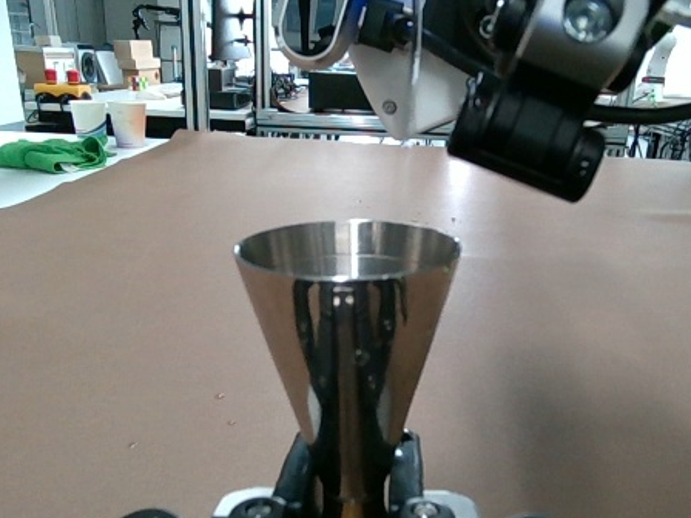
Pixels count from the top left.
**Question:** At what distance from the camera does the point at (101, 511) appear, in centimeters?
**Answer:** Approx. 27cm.

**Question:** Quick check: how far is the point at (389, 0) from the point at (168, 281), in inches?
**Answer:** Approx. 14in.

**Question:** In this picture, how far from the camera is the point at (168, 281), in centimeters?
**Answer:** Approx. 52cm.

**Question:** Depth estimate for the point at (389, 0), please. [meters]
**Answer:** Approx. 0.24m.

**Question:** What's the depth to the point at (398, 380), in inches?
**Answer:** Approx. 4in.

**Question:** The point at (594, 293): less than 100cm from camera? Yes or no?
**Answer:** Yes.

